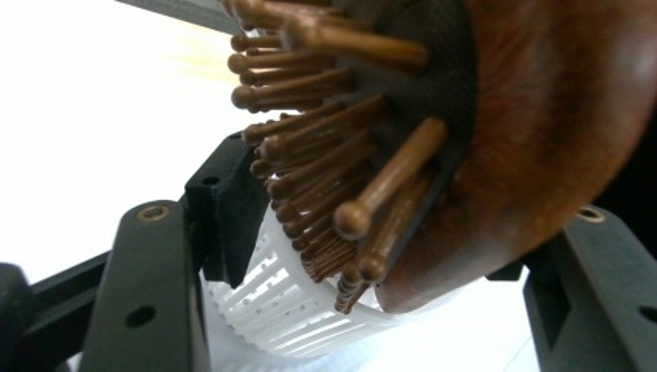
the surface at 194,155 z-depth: 22.0 cm
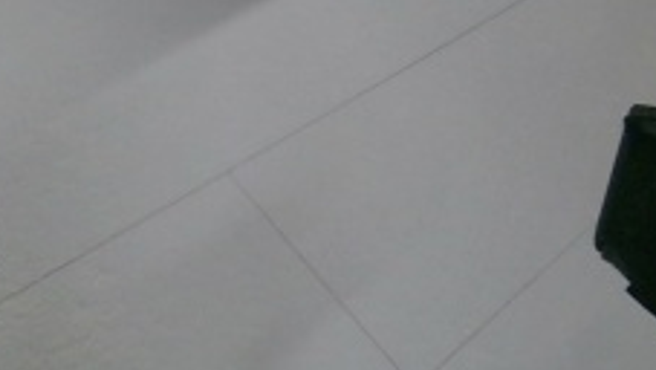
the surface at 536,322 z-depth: 21.4 cm
